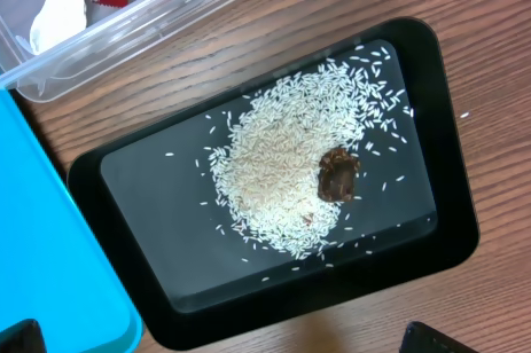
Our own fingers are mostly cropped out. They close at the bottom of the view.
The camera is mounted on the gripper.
What lateral correction lines the TCP up with the rice grains seen at 281,182? Measure in mm.
right: 48
Hey, is the black tray seen at 154,310 within 400mm of your fingertips right now? Write 1 for yes and 0 for no.
1
How much does the wrist need to advance for the fingertips to be even with the rice grains seen at 281,182? Measure in mm. Number only.
208
